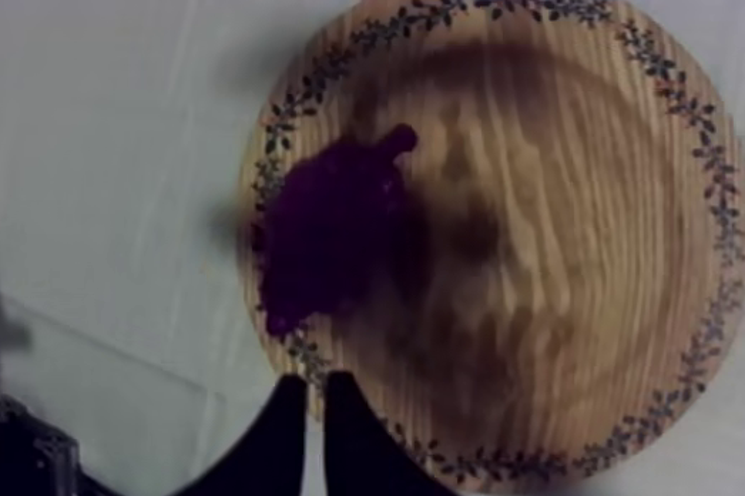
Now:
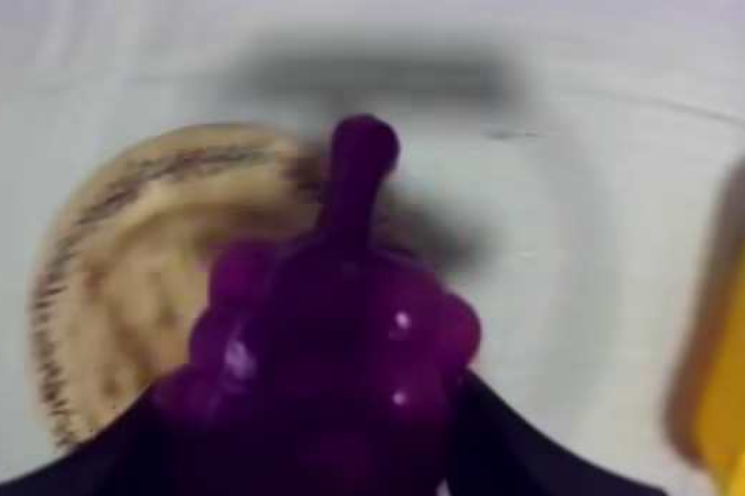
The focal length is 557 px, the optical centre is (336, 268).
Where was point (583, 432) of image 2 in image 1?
out of view
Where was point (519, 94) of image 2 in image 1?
out of view
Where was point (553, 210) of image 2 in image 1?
out of view
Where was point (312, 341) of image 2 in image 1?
moved
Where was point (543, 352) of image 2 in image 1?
out of view
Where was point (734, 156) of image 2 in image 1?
out of view
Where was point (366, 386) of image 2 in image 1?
moved
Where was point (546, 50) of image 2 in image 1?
out of view
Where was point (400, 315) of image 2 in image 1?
moved
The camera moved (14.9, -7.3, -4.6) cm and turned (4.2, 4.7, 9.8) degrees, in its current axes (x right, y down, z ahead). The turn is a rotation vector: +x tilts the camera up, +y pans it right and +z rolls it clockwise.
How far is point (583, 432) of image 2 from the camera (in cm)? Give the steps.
In image 1: out of view, so can't triangulate
Depth ≈ 32.2 cm
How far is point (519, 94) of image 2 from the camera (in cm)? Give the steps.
In image 1: out of view, so can't triangulate
Depth ≈ 30.6 cm
